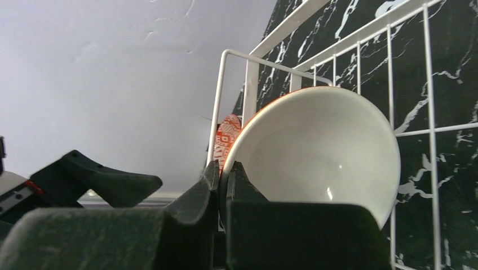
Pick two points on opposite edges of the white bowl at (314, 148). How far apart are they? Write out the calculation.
True size ≈ 9.4 cm
Edges: (242, 129), (399, 167)
Apparent size = sqrt((399 - 242)^2 + (167 - 129)^2) = 162 px
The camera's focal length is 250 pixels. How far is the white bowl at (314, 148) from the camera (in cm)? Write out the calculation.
Depth = focal length * true size / apparent size = 250 * 9.4 / 162 = 14.5 cm
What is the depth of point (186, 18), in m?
0.462
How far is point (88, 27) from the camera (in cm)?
43.7
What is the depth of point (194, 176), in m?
0.751
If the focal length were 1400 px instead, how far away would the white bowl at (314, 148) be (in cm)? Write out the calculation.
Depth = focal length * true size / apparent size = 1400 * 9.4 / 162 = 81.2 cm
